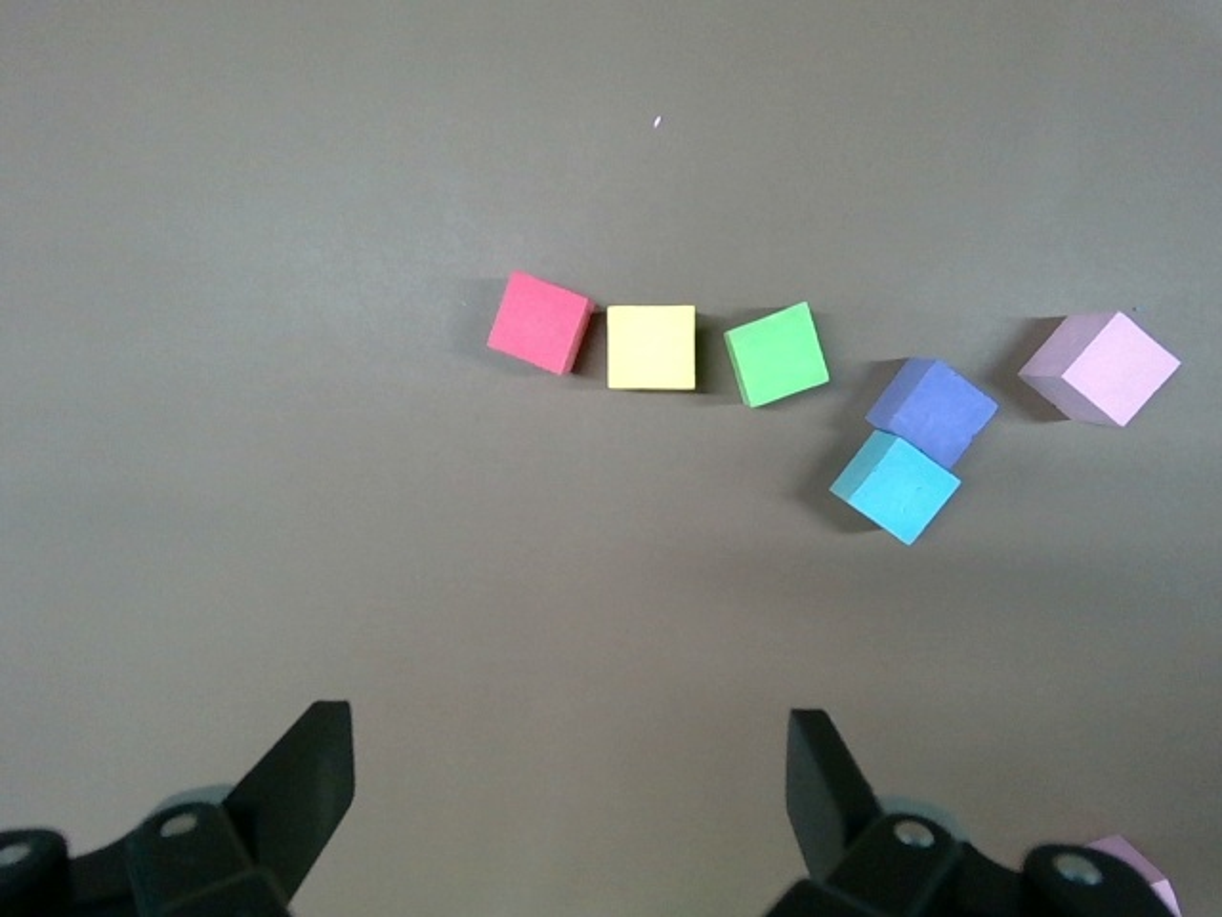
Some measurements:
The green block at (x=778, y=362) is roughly 0.063 m across.
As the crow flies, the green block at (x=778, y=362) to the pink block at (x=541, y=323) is 0.174 m.
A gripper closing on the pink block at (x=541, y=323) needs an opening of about 0.063 m.
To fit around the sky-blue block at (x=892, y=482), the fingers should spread 0.071 m.
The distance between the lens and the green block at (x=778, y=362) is 0.537 m.
